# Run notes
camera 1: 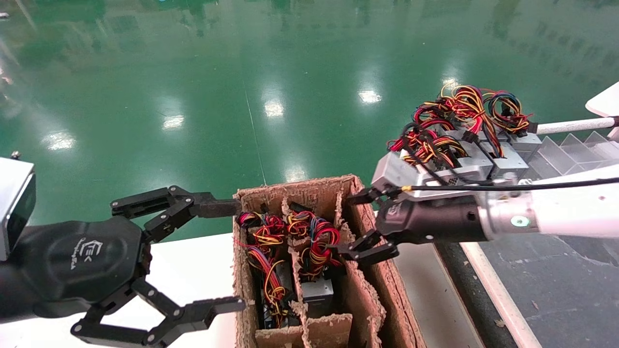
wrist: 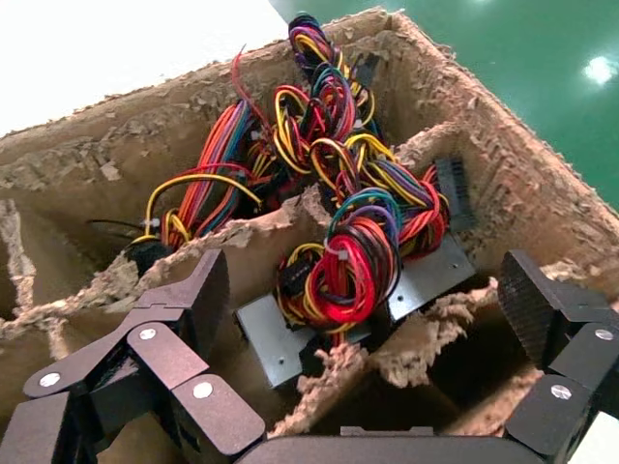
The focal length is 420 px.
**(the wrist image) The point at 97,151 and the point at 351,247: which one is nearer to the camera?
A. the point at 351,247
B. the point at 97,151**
A. the point at 351,247

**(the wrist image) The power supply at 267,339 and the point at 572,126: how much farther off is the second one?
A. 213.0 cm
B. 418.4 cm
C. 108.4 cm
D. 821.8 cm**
C. 108.4 cm

